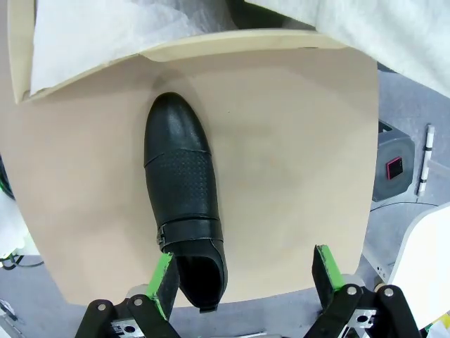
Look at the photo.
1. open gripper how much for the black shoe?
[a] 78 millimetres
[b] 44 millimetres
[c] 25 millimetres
[a] 78 millimetres
